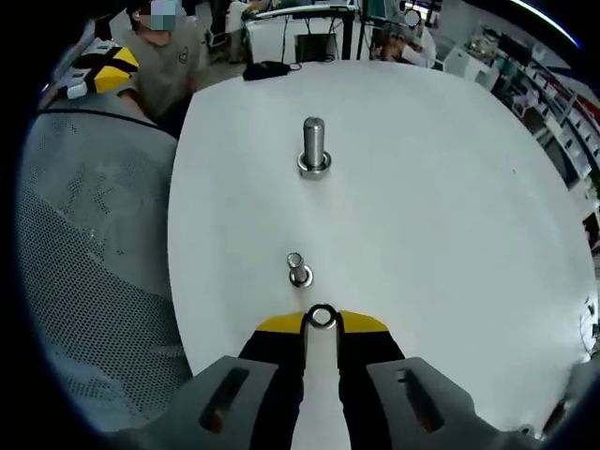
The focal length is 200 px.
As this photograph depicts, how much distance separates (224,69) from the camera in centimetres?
220.6

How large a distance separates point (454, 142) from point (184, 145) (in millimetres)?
456

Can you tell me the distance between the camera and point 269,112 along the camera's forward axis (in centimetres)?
28.1

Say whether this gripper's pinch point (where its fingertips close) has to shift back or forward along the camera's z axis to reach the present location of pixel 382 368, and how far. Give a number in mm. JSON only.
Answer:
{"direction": "back", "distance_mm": 77}

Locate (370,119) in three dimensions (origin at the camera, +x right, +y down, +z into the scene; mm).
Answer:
(93, -164, 268)

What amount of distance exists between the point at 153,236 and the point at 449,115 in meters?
0.56

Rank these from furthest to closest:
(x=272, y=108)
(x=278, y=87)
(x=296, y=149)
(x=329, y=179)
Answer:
(x=278, y=87)
(x=272, y=108)
(x=296, y=149)
(x=329, y=179)

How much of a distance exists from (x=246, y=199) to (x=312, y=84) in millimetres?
292

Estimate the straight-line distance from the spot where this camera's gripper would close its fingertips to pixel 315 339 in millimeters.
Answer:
43

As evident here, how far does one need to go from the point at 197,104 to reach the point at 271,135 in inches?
10.08

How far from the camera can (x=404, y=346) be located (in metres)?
0.14

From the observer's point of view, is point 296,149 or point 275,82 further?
point 275,82

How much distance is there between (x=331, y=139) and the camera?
24.5cm

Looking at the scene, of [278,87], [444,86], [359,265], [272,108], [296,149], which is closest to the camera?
[359,265]

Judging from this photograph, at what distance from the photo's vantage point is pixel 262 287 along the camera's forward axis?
0.17 m

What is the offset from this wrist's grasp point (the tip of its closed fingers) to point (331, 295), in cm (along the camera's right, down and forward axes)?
(0.6, 0.5, 3.3)

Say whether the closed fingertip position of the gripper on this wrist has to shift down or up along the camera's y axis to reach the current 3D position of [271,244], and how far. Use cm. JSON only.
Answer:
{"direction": "up", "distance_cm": 3.7}

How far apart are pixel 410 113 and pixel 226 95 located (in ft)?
1.22

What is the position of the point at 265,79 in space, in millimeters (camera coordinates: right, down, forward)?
(-103, -333, 357)

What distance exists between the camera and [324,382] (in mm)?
127

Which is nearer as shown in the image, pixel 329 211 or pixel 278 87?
pixel 329 211

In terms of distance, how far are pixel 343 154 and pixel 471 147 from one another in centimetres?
25.7

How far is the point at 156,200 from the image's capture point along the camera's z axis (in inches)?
8.55

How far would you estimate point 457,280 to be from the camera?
0.16m

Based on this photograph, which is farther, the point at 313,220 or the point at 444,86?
the point at 444,86

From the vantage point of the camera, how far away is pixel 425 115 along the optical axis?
0.28m

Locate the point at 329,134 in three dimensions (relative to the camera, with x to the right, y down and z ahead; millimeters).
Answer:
(25, -123, 250)
